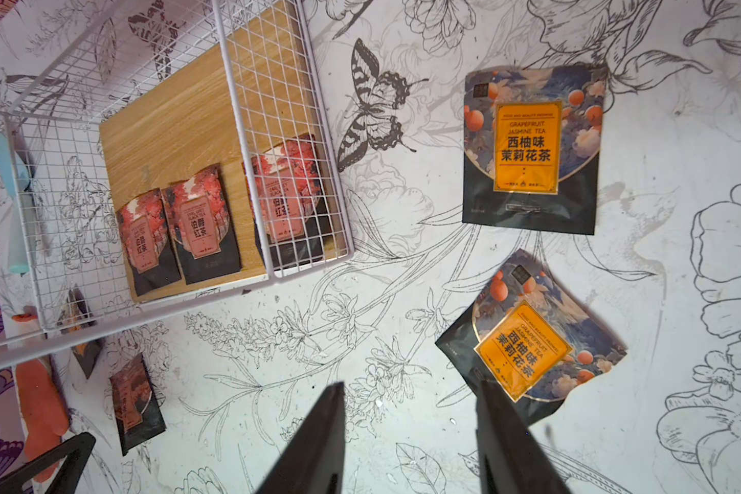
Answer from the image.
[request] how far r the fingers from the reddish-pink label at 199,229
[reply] roughly 29.6 cm
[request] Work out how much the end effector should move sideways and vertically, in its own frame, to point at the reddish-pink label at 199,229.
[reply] left: 19.6 cm / down: 6.9 cm
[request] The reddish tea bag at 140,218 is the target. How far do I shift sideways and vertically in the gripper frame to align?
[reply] left: 27.8 cm / down: 7.8 cm
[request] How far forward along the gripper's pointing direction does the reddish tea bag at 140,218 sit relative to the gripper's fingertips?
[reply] roughly 24.7 cm
